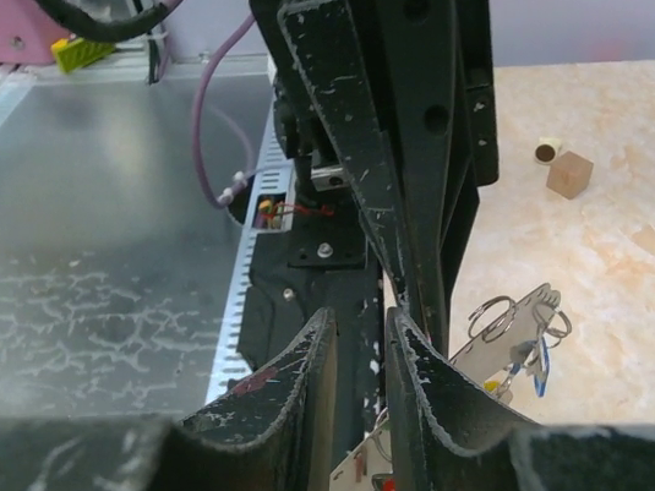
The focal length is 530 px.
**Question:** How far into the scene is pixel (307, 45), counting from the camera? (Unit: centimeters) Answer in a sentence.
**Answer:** The range from the camera to pixel (307, 45) is 15.6 cm.

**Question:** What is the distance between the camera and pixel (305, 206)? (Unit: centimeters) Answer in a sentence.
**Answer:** The camera's distance to pixel (305, 206) comes out to 52.2 cm.

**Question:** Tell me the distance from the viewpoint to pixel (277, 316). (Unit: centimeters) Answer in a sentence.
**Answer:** Pixel (277, 316) has a depth from the camera of 44.0 cm.

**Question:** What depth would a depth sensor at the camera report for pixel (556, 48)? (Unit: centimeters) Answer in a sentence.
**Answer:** The camera depth at pixel (556, 48) is 71.7 cm.

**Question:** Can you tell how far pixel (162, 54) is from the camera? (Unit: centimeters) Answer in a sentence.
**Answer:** In camera coordinates, pixel (162, 54) has a depth of 74.7 cm.

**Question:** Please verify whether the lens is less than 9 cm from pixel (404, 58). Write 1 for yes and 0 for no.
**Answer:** 0

